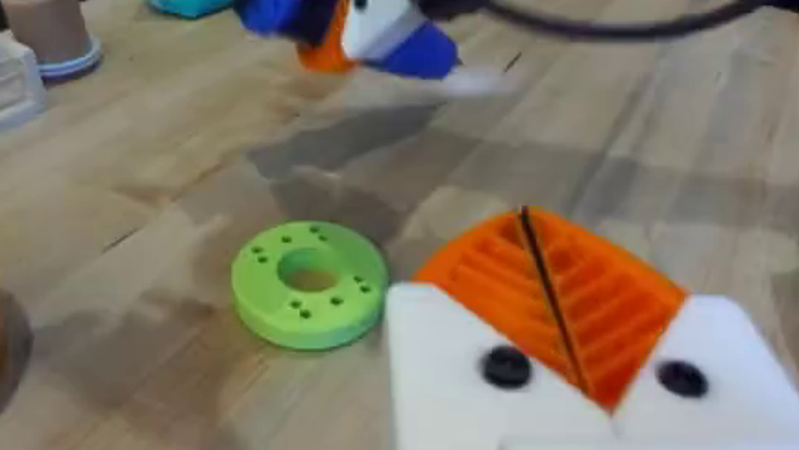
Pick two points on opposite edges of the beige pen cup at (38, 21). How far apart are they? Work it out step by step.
Physical size ~ 5.6 cm
Edges: (11, 29), (81, 9)
Apparent size = sqrt((81 - 11)**2 + (29 - 9)**2) = 73 px
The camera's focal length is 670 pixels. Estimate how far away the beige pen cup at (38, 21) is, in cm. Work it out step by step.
Distance = focal length * physical size / apparent size = 670 * 5.6 / 73 = 51.4 cm
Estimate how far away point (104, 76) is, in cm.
58.3
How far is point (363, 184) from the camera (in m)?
0.480
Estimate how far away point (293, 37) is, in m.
0.416
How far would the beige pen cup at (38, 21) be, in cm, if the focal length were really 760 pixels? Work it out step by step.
Distance = focal length * physical size / apparent size = 760 * 5.6 / 73 = 58.3 cm
